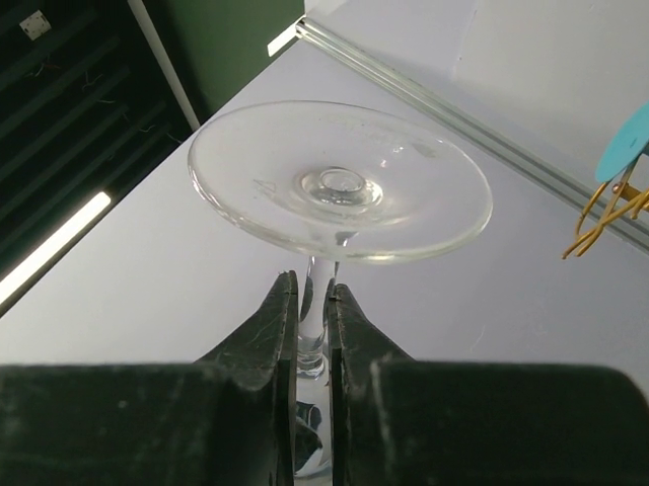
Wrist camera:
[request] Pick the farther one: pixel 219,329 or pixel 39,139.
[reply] pixel 39,139
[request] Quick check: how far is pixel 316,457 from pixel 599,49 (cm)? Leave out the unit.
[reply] 59.2
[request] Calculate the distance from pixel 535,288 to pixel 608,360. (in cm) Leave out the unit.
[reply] 14.9
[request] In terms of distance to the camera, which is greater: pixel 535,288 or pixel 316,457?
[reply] pixel 535,288
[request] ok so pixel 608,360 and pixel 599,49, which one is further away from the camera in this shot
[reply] pixel 608,360
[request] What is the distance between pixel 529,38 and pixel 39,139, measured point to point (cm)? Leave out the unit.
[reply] 192.1
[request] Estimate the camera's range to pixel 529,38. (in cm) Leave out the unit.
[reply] 61.4
